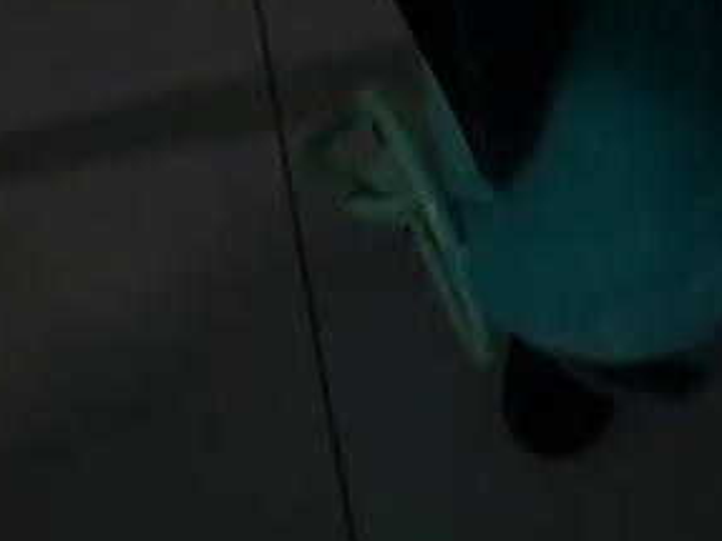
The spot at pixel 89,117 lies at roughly 69.3 centimetres from the camera.
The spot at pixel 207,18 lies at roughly 69.4 centimetres from the camera.
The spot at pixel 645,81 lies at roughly 7.9 centimetres from the camera.
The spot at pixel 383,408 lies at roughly 63.4 centimetres from the camera.
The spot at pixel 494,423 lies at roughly 62.2 centimetres from the camera.
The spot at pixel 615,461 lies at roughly 60.6 centimetres from the camera.
